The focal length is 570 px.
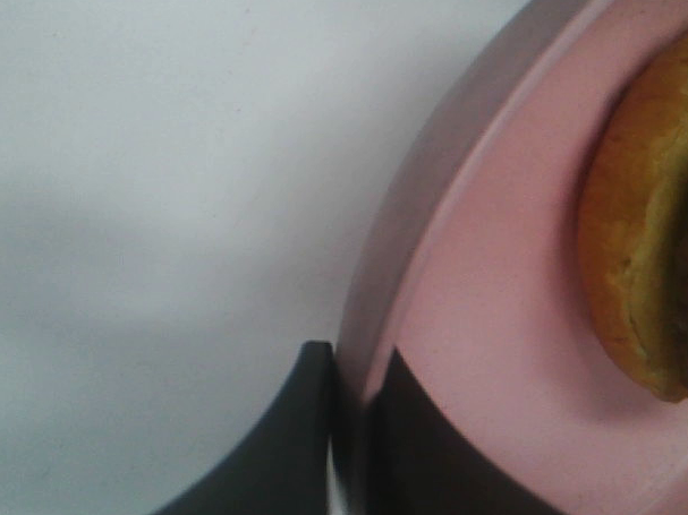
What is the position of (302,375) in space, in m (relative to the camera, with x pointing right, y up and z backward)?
(-0.007, -0.021, -0.100)

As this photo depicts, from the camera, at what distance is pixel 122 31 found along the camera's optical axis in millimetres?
157

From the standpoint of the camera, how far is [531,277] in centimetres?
12.4

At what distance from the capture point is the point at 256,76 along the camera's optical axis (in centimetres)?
17.5

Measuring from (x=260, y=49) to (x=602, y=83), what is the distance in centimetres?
10.3

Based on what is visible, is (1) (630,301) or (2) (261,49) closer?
(1) (630,301)

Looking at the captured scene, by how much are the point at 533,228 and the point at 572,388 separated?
1.83 inches

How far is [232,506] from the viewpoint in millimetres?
64

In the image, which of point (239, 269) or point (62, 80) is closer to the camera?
point (62, 80)

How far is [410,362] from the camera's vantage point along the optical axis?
4.51 inches

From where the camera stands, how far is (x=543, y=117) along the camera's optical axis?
0.108m

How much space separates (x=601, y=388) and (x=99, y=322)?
14.5cm

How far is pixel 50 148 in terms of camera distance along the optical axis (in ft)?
0.517

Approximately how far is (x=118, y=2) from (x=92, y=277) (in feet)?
0.262

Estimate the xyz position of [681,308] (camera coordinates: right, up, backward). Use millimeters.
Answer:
(71, -11, -122)

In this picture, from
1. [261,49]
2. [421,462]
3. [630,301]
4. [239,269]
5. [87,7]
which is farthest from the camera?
[239,269]

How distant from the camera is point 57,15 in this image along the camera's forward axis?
149 millimetres

